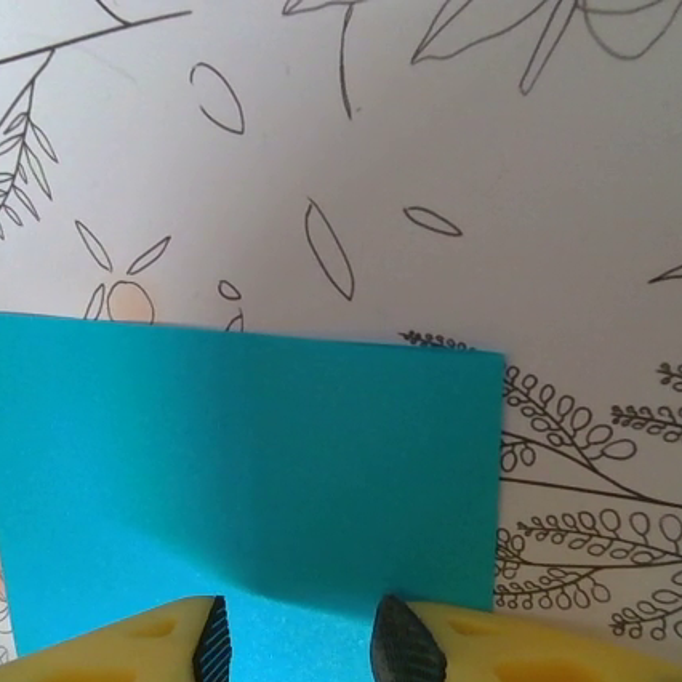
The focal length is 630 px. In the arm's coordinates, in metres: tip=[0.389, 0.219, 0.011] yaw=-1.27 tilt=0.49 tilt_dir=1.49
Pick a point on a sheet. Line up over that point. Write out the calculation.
Sheet: at (226, 447)
Where the gripper would land: (324, 613)
Offset right in the image ≈ -0.015 m
Offset up in the image ≈ 0.025 m
Image right, in the arm's axes = (cos(yaw), sin(yaw)) = (cos(-1.27), sin(-1.27)) = (0.296, -0.955)
Image up, in the arm's axes = (-sin(yaw), cos(yaw)) = (0.955, 0.296)
Move = offset right × image right + offset up × image up = -0.015 × (0.296, -0.955) + 0.025 × (0.955, 0.296) = (0.019, 0.022) m
Goal = tip + move = (0.389, 0.219) + (0.019, 0.022) = (0.408, 0.241) m
Distance to move = √(0.019² + 0.022²) = 0.029 m
Lined up before the move (within 0.02 m)? 0.029 ≥ 0.02, so no
